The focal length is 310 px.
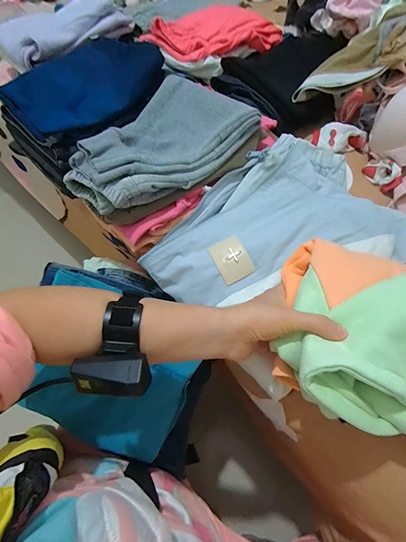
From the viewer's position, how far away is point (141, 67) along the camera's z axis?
22.08 inches

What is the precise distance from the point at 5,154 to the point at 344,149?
2.975ft

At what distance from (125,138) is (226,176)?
0.164 metres

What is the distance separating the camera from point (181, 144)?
0.502 m

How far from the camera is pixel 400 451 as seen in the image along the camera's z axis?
33.2cm

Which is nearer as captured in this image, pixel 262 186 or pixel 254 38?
pixel 262 186

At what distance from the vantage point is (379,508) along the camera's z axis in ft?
1.128

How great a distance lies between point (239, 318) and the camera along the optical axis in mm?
310

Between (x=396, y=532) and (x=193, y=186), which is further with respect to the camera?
(x=193, y=186)

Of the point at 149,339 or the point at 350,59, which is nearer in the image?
the point at 149,339

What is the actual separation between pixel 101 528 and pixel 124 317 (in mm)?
160

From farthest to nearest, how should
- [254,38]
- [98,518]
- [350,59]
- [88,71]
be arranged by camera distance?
[254,38], [88,71], [350,59], [98,518]

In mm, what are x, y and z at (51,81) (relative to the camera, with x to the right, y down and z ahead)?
(-288, -359, 591)

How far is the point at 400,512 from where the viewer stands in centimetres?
33.3

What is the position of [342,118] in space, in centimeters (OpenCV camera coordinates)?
(25.6, -28.1, 57.2)

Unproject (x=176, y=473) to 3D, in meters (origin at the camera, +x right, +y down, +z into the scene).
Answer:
(-0.040, 0.301, 0.462)

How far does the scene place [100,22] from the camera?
674mm

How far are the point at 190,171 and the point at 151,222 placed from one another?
9.6cm

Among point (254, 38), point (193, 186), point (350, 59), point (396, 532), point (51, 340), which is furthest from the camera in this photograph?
point (254, 38)

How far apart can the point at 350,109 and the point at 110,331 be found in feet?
1.808

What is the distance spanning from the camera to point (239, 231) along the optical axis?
0.442 m

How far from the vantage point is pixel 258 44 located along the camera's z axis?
0.681m

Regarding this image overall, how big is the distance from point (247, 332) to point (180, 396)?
0.202m
